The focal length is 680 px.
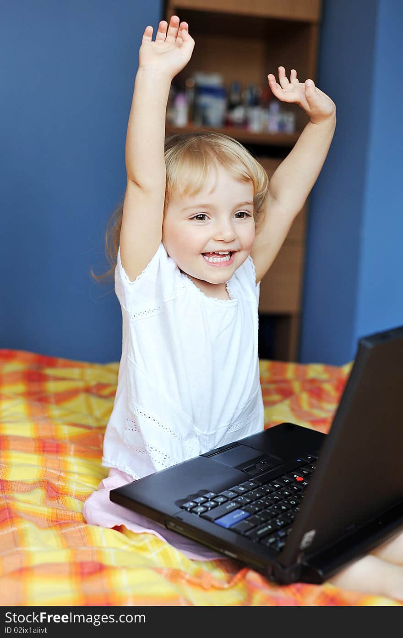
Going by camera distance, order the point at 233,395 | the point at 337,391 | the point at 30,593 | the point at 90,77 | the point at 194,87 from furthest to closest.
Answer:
1. the point at 194,87
2. the point at 90,77
3. the point at 337,391
4. the point at 233,395
5. the point at 30,593

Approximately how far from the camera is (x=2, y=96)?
2.02 metres

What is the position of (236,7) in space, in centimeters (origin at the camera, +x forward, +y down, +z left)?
(221, -102, -11)

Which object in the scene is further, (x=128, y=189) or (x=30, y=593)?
(x=128, y=189)

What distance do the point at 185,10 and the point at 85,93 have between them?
0.49 meters

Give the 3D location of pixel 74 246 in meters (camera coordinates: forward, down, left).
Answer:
(2.14, -0.23, 0.40)

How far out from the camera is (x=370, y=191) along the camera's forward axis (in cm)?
212

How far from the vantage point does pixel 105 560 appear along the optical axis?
80 cm

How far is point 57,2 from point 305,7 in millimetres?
823

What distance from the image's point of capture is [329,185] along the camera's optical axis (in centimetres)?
229

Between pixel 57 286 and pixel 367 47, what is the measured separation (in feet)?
3.99

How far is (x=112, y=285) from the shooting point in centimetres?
226

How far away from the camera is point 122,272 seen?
104cm

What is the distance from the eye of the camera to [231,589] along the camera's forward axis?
2.52 feet

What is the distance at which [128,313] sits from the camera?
1047mm

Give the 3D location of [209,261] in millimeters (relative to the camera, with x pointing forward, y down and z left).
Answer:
(1075, -91, -13)

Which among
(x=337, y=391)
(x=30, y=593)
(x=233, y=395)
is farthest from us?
(x=337, y=391)

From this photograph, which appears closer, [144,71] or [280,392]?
[144,71]

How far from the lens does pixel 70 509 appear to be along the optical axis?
102 cm

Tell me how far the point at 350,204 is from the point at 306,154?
100 cm

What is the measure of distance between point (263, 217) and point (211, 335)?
0.29m

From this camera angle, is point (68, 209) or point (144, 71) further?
point (68, 209)

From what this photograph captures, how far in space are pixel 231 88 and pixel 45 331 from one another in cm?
117
